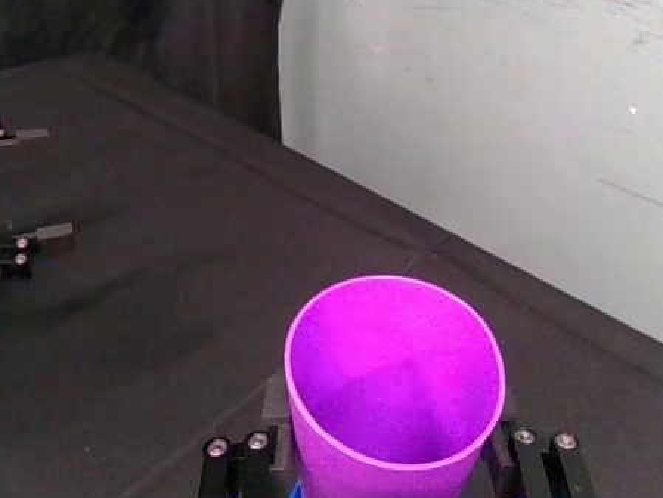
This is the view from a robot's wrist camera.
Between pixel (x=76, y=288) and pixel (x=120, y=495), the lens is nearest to pixel (x=120, y=495).
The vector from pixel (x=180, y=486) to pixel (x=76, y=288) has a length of 7 inches.
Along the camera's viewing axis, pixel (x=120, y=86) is 28 inches out.
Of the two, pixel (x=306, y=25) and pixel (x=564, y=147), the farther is pixel (x=306, y=25).
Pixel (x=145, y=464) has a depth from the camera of 13 inches.
